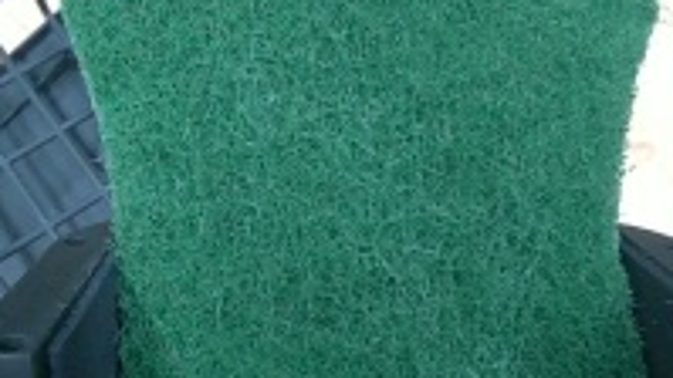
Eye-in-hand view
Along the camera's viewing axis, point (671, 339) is 77 millimetres out.
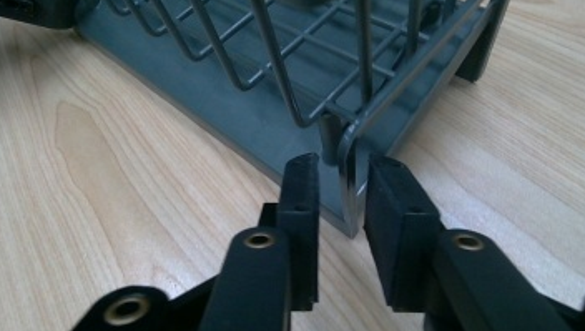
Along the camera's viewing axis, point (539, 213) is 122 millimetres out.
